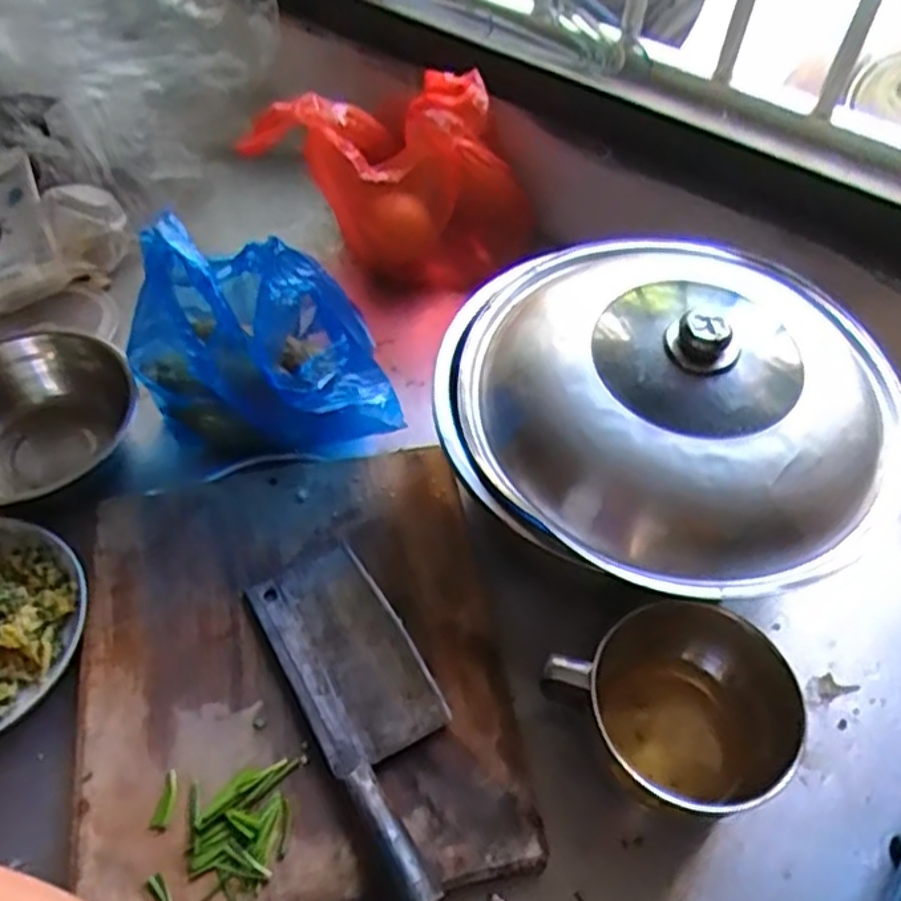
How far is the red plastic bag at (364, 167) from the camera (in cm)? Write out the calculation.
Edge pixels: (240, 154), (500, 154)
Real size ~ 27.4 cm
Size in pixels = 500 - 240 = 260 px
Focal length ~ 810 px
Depth = focal length * real size / size in pixels = 810 * 27.4 / 260 = 85.4 cm
